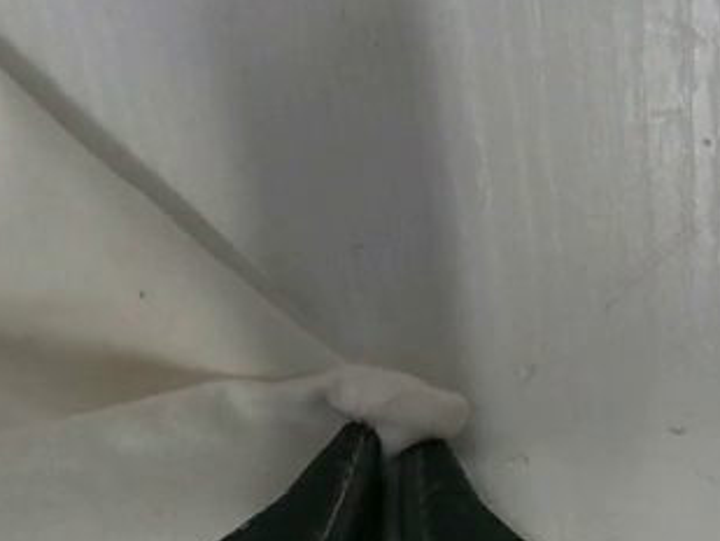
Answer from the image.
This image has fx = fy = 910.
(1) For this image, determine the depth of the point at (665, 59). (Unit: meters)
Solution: 0.119 m
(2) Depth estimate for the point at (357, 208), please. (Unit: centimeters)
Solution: 13.3 cm
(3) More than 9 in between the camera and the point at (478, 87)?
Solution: no
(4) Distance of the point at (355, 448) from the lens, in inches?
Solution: 5.2 in
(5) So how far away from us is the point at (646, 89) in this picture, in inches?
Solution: 4.7 in
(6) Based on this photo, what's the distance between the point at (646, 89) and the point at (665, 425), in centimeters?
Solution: 5.5 cm
